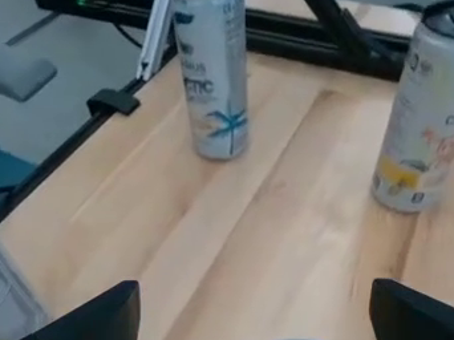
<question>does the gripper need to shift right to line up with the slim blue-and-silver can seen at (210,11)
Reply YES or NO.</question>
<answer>NO.</answer>
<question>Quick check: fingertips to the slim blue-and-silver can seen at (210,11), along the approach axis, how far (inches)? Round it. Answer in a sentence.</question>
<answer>The along-axis distance from the fingertips to the slim blue-and-silver can seen at (210,11) works out to 10 inches.</answer>
